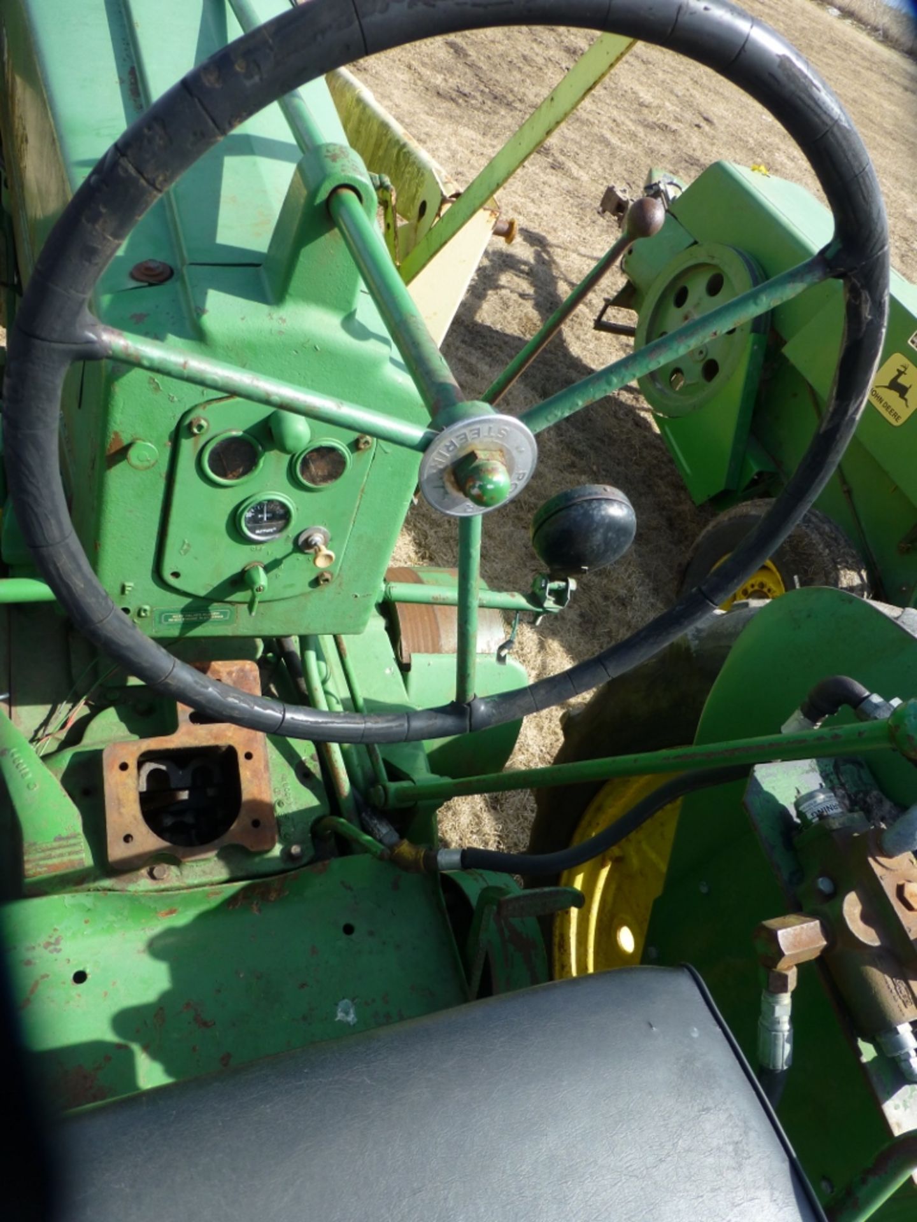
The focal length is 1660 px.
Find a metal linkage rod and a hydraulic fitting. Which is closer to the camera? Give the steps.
Metal linkage rod: at (651, 762), depth ≈ 143.0 cm
Hydraulic fitting: at (775, 1028), depth ≈ 119.0 cm
Comparison: 119.0 < 143.0
Answer: hydraulic fitting
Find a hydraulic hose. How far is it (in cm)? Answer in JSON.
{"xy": [600, 837], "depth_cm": 156.1}
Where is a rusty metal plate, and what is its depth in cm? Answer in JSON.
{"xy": [190, 742], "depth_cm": 163.3}
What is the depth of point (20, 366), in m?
1.151
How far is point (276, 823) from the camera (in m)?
1.666
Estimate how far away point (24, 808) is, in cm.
152.0
